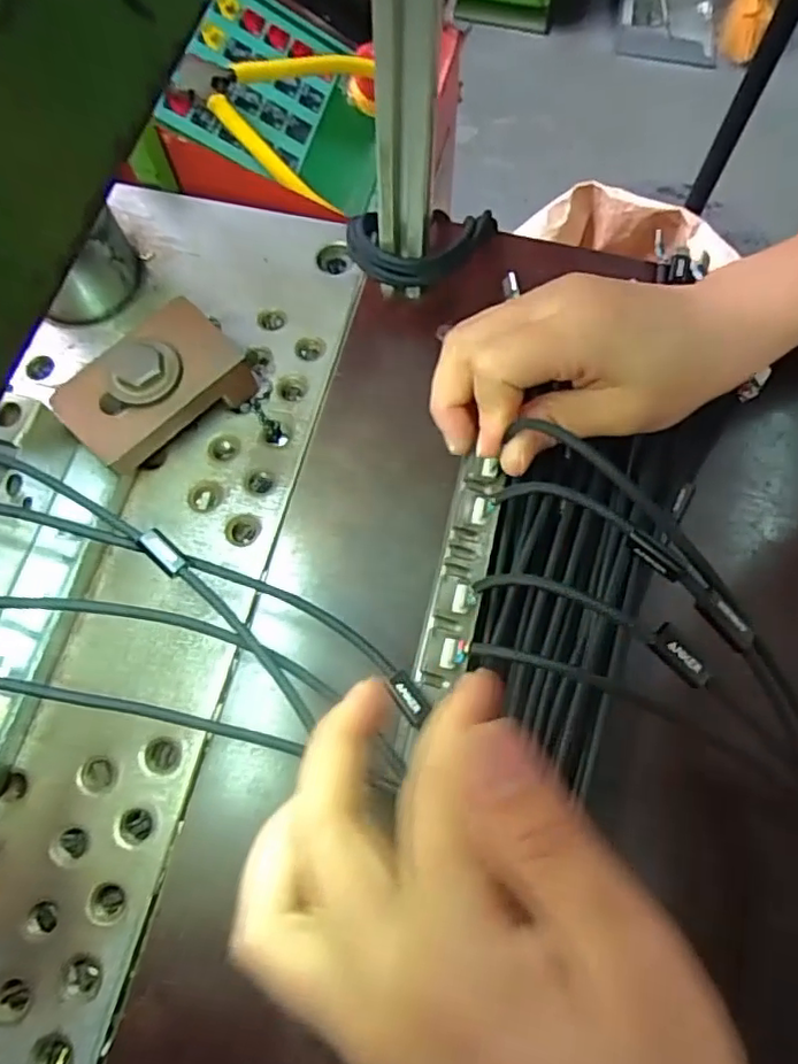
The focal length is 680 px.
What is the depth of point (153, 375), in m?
0.278
